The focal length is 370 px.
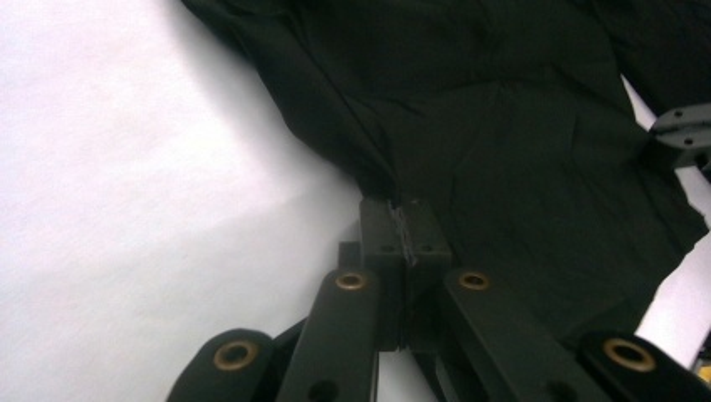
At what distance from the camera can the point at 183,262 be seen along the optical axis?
0.09 metres

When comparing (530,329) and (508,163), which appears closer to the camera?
(530,329)

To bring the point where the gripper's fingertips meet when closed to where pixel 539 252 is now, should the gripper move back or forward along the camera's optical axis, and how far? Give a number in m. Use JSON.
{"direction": "forward", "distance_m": 0.038}

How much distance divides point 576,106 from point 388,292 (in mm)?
173

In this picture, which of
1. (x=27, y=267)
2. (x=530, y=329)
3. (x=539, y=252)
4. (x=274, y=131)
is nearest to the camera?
(x=530, y=329)

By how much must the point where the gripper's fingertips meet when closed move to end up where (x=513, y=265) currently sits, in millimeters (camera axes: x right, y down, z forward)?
(51, 17, 25)

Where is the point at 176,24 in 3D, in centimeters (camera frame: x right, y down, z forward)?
(-5.4, -5.4, 11.0)

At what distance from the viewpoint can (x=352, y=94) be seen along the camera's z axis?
113mm

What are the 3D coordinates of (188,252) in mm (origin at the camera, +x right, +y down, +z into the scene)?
(-44, 13, 95)

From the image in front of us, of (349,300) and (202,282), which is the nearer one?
(349,300)

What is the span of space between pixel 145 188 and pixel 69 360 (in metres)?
0.04

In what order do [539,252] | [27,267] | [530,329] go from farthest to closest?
[539,252] > [27,267] > [530,329]

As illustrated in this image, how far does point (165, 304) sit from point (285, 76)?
6.5cm

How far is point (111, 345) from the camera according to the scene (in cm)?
8.3

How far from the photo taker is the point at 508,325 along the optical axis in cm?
5.9

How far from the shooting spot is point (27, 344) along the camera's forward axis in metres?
0.08

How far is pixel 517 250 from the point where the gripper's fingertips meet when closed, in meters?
0.06

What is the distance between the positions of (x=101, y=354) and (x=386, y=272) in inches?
2.66

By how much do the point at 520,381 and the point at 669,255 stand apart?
199 millimetres

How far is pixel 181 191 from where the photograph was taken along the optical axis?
0.10 m

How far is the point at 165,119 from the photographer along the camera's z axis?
10.1 cm

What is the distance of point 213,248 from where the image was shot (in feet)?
0.32

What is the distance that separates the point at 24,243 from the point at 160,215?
0.03m

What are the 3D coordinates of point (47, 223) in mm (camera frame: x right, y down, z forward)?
(-72, 5, 85)

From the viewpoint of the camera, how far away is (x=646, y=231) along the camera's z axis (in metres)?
0.19

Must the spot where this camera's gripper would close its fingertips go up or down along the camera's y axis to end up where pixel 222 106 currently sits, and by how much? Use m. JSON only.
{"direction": "up", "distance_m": 0.036}

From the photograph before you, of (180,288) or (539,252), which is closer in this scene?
(180,288)
